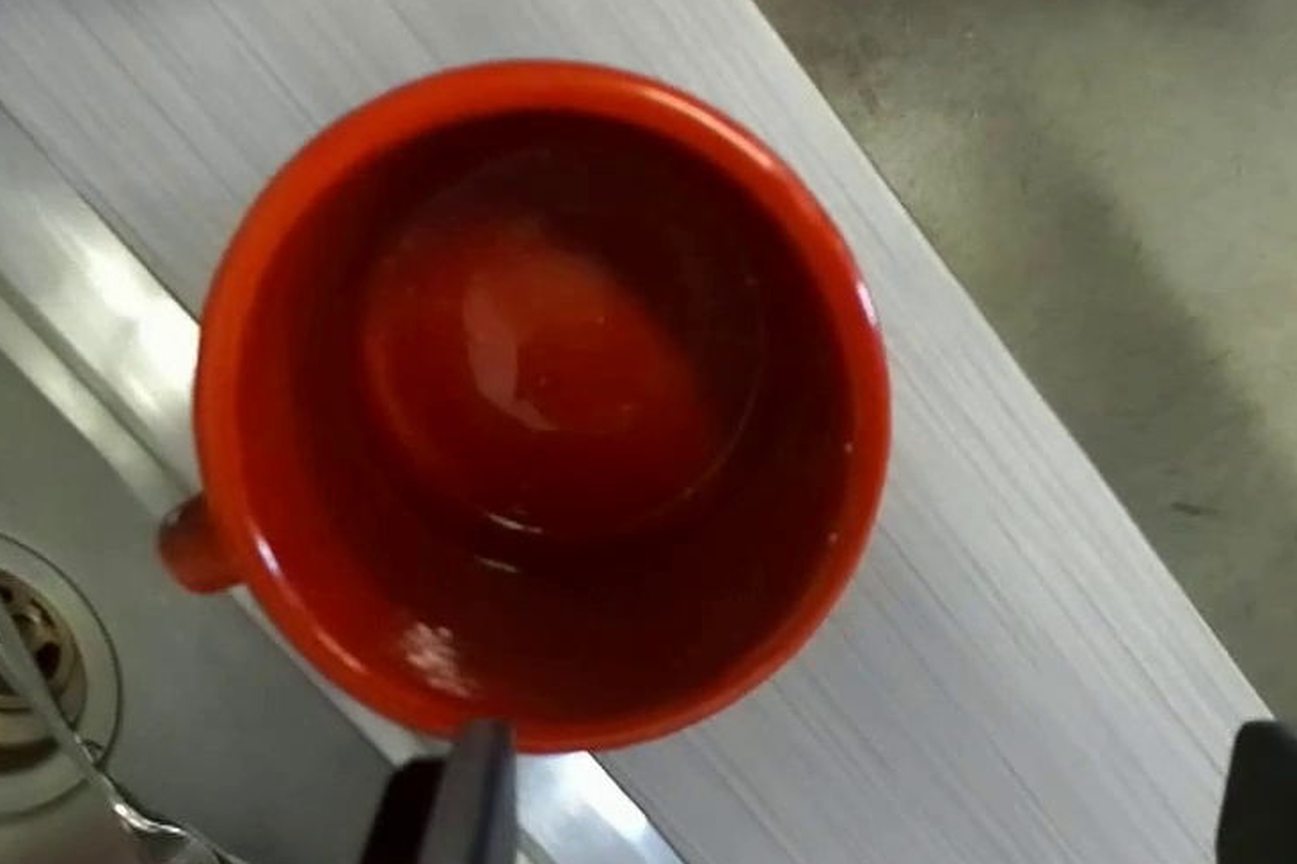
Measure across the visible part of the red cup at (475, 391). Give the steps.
Real size ≈ 8.8 cm
Edge pixels: (201, 338), (882, 471)
Apparent size = √((882 - 201)² + (471 - 338)²) = 694 px
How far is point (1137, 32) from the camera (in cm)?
107.6
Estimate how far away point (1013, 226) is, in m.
1.133
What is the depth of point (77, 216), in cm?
23.9
